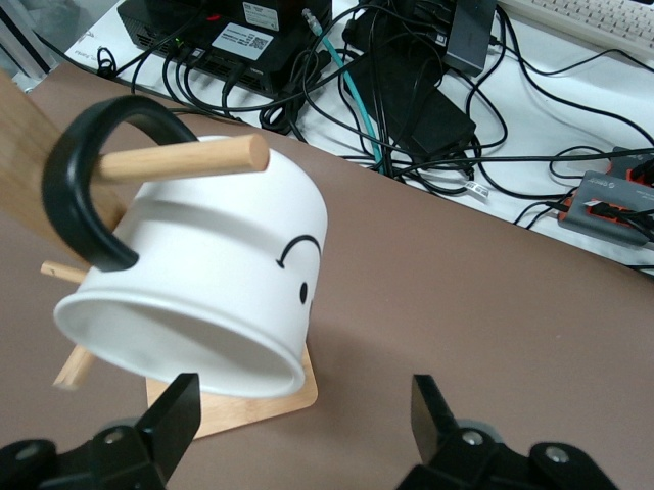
| farther from camera (the point at (x=293, y=275) vs the rack peg at (x=184, y=160)) | The point at (x=293, y=275). |
| 3D distance between the point at (x=274, y=443) and the rack peg at (x=184, y=160) | 13.2 inches. |
| true distance the point at (x=50, y=380) to the point at (x=344, y=427) | 11.7 inches. |
| the point at (x=344, y=427) distance from lens | 14.9 inches. |
| direct distance the point at (x=395, y=107)–the point at (x=539, y=36) | 12.0 inches. |
| the point at (x=395, y=107) compared to the point at (x=50, y=380), nearer | The point at (x=50, y=380). |
